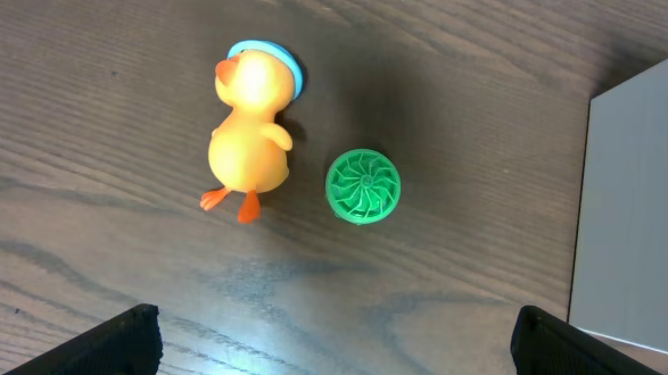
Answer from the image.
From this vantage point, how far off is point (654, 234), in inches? 8.7
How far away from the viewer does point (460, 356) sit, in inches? 10.3
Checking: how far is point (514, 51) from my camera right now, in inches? 12.3
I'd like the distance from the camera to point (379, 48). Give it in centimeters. 30.1
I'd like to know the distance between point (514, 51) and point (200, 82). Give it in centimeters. 25.8
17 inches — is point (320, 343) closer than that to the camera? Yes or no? Yes
